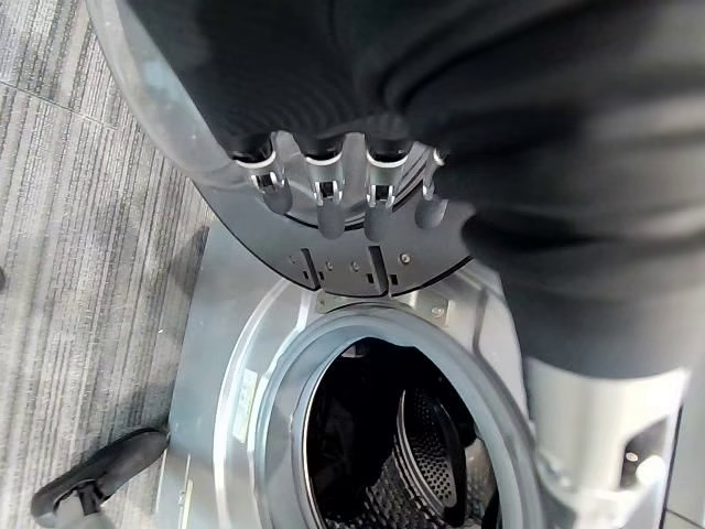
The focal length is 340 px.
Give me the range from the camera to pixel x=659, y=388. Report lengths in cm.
approximately 5.8 cm
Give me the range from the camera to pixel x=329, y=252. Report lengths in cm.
approximately 30.1 cm
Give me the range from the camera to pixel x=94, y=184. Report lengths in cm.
approximately 45.6 cm
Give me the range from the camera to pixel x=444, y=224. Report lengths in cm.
approximately 22.5 cm
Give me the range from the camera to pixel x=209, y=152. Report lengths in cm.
approximately 25.2 cm
